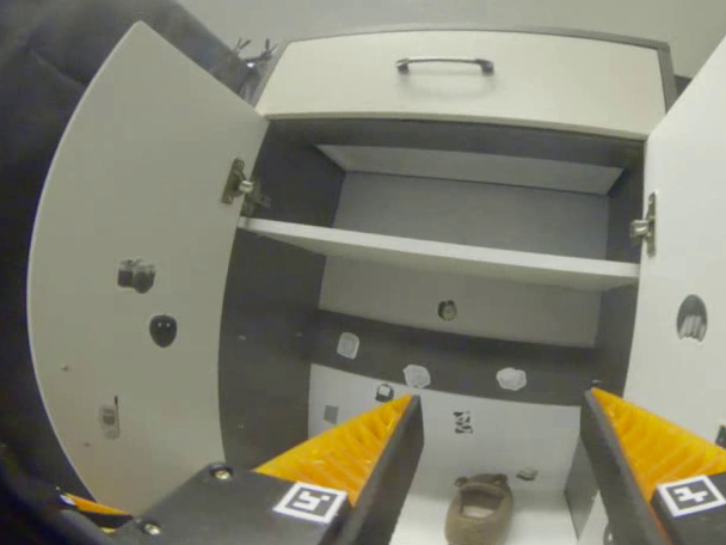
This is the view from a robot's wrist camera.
**If I'm looking through this camera, how far away is pixel (650, 256)?
(A) 5 inches
(B) 23 inches
(C) 11 inches
(D) 46 inches**
C

**If I'm looking through this camera, how far away is pixel (554, 371)?
(A) 7 inches
(B) 13 inches
(C) 22 inches
(D) 4 inches**
C

**If I'm looking through this camera, how far away is pixel (578, 396)?
(A) 57 inches
(B) 21 inches
(C) 35 inches
(D) 13 inches**
B

**If I'm looking through this camera, how far away is pixel (676, 270)?
(A) 9 inches
(B) 5 inches
(C) 15 inches**
A

**If I'm looking through this camera, how far away is pixel (406, 1)?
(A) 6 inches
(B) 13 inches
(C) 26 inches
(D) 52 inches**
D

**If I'm looking through this camera, how far away is pixel (456, 368)?
(A) 41 inches
(B) 25 inches**
B

**Tell me the distance from the viewpoint to pixel (242, 109).
(A) 17 inches
(B) 9 inches**
A

**Measure how far pixel (406, 1) and pixel (578, 396) are from each other.
(A) 70 inches
(B) 108 inches**
A

